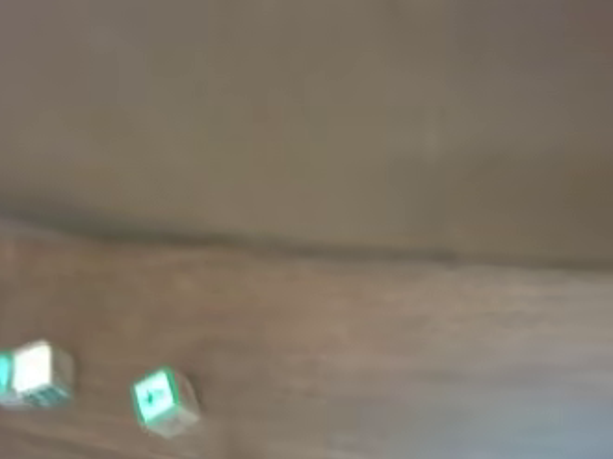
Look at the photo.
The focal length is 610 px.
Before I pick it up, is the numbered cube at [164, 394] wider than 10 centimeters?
No
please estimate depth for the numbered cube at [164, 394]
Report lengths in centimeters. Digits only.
38.6
